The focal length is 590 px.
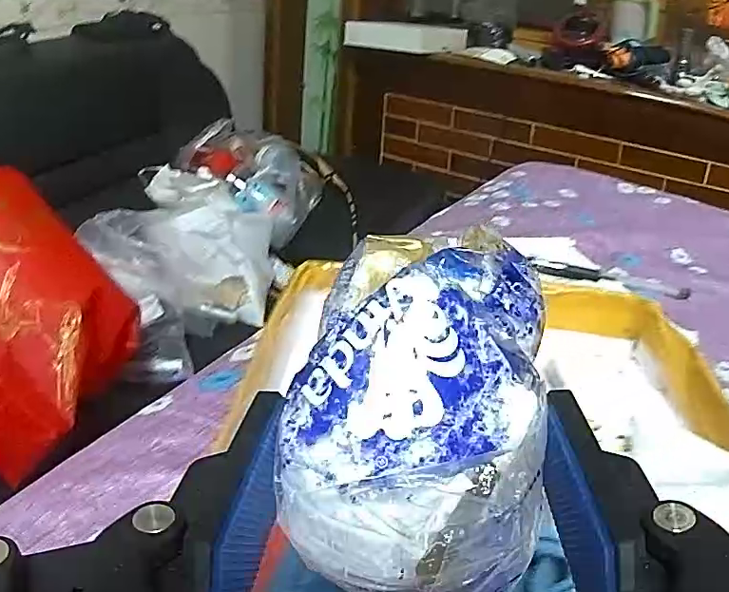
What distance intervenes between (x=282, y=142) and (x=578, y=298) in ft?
3.104

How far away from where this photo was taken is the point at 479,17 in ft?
4.449

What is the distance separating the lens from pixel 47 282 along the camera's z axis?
23.48 inches

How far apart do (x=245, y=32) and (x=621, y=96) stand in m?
1.160

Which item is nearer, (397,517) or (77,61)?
(397,517)

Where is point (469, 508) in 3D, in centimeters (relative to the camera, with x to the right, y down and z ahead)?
(1.7, 3.7, 9.6)

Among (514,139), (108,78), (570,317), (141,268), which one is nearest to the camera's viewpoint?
(570,317)

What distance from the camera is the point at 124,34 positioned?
1154 mm

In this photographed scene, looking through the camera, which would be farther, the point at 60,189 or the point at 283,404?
the point at 60,189

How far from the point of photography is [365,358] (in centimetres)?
10.6

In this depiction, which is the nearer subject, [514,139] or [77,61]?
[77,61]

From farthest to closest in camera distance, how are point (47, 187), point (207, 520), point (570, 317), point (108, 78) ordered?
point (108, 78) > point (47, 187) > point (570, 317) > point (207, 520)

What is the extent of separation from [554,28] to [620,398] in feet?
3.785

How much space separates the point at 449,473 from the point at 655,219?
0.590 metres

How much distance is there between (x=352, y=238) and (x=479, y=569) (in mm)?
1070

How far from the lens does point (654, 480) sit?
0.193m

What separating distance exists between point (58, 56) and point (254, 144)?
0.457m

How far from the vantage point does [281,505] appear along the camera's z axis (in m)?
0.105

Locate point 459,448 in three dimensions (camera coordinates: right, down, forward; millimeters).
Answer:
(16, 27, 100)

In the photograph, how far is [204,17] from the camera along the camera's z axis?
151.7cm

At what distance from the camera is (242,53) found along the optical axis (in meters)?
1.685

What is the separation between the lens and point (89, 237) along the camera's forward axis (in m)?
0.830

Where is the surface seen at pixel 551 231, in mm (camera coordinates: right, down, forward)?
(178, -61, 538)
